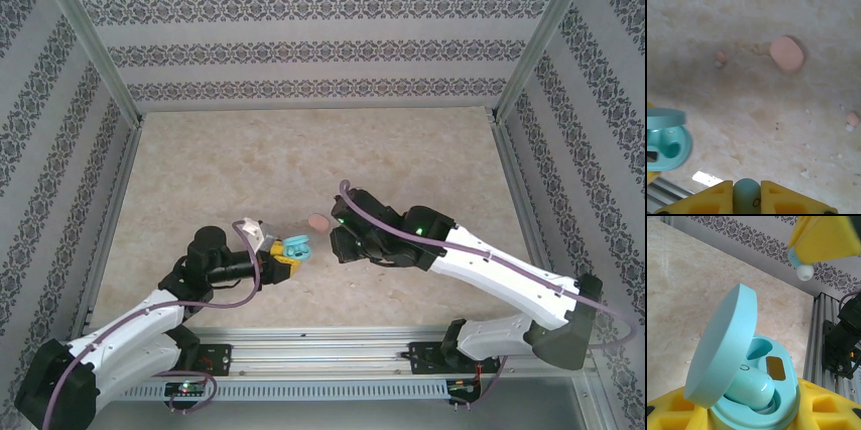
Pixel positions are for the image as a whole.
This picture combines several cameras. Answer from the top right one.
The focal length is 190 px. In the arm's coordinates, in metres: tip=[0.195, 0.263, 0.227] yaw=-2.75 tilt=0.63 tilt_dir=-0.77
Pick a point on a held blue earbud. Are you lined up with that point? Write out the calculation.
Held blue earbud: at (746, 207)
Spot straight below the gripper: (747, 191)
Error right in the image ≈ 0.001 m
Error up in the image ≈ -0.005 m
Image right, in the arm's axes = (cos(yaw), sin(yaw)) = (cos(-2.75), sin(-2.75)) = (-0.924, -0.382)
Image up, in the arm's axes = (-sin(yaw), cos(yaw)) = (0.382, -0.924)
Move = error right * image right + error up * image up = 0.001 * (-0.924, -0.382) + (-0.005) * (0.382, -0.924) = (-0.003, 0.004) m
New position = tip + move = (0.195, 0.263) + (-0.003, 0.004) = (0.192, 0.267) m
Distance to move = sqrt((-0.003)^2 + 0.004^2) = 0.005 m
Lined up (within 0.02 m)? 0.005 < 0.02, so yes
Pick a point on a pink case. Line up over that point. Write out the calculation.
Pink case: at (787, 53)
Spot straight below the gripper: (747, 191)
Error right in the image ≈ 0.010 m
Error up in the image ≈ 0.159 m
Image right, in the arm's axes = (cos(yaw), sin(yaw)) = (cos(-2.75), sin(-2.75)) = (-0.924, -0.382)
Image up, in the arm's axes = (-sin(yaw), cos(yaw)) = (0.382, -0.924)
Move = error right * image right + error up * image up = 0.010 * (-0.924, -0.382) + 0.159 * (0.382, -0.924) = (0.051, -0.151) m
New position = tip + move = (0.195, 0.263) + (0.051, -0.151) = (0.246, 0.112) m
Distance to move = sqrt(0.051^2 + (-0.151)^2) = 0.159 m
Already lined up (within 0.02 m)? 0.159 >= 0.02, so no
